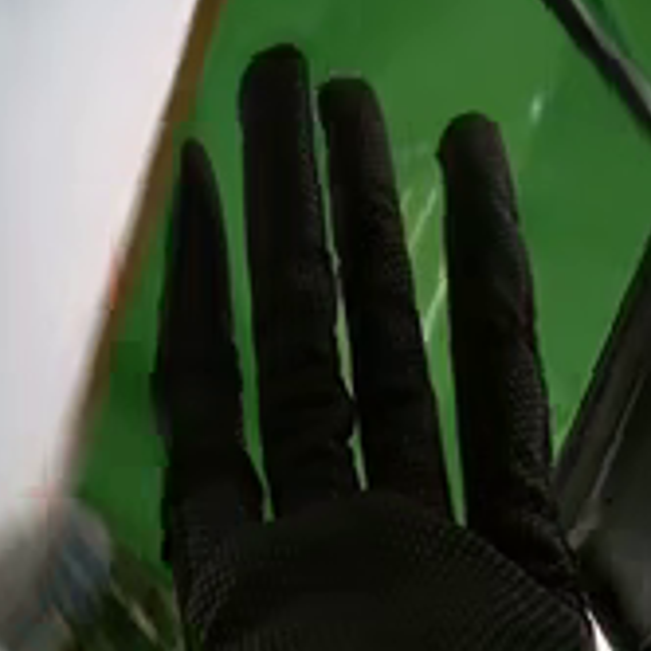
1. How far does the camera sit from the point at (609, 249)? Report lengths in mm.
1294 mm.
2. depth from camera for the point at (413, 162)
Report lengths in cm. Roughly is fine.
127 cm.
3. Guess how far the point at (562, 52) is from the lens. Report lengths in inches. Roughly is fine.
49 in.
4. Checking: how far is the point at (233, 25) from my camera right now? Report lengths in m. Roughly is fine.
1.23 m.
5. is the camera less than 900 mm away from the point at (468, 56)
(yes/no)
No.
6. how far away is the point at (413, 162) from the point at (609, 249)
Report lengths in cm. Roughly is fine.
64 cm.
